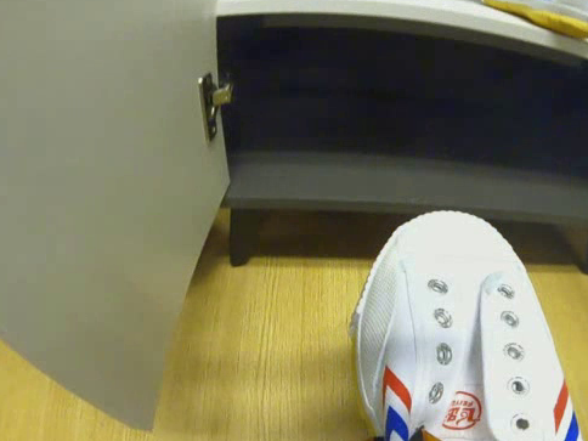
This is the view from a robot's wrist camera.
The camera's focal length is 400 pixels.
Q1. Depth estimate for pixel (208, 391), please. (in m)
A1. Around 0.324 m

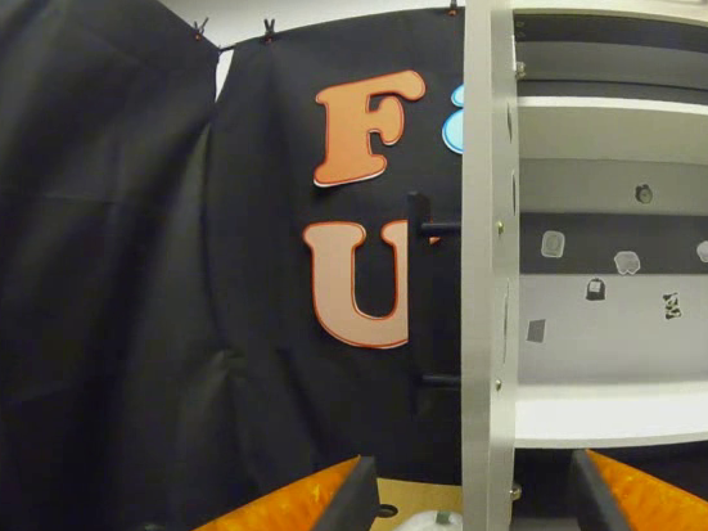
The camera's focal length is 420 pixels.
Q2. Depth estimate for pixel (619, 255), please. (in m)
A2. Around 0.617 m

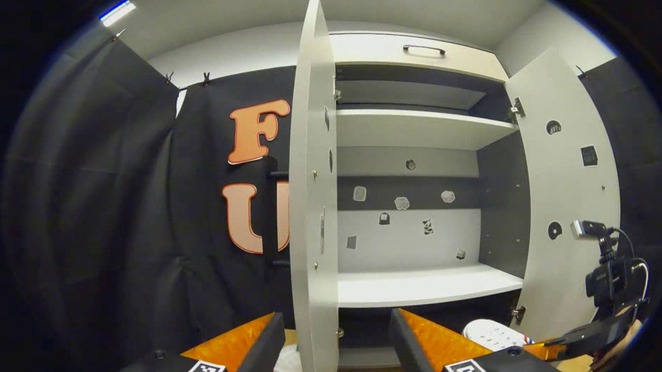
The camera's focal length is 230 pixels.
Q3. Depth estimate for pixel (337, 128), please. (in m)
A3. Around 0.591 m

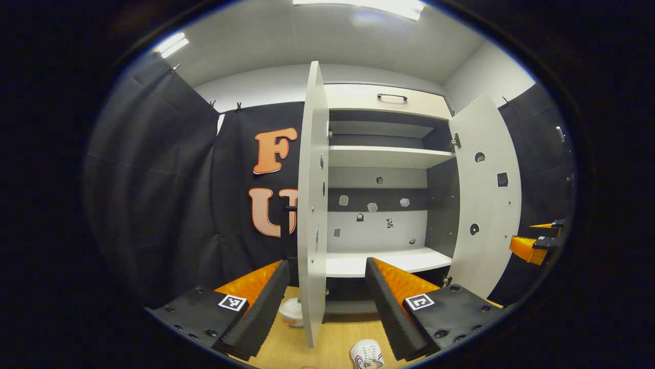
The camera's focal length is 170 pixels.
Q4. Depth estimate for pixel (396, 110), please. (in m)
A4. Around 0.537 m

